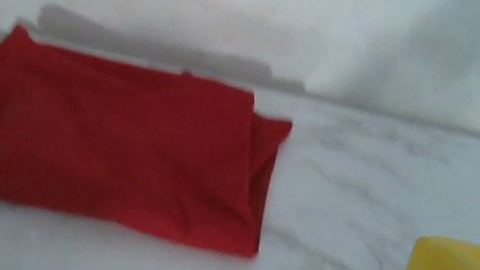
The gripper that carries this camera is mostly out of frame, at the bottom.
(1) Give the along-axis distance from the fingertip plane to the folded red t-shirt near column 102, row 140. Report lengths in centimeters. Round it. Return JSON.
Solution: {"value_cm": 26}
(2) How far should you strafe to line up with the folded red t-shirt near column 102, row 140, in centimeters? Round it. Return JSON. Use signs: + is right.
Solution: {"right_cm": -7}
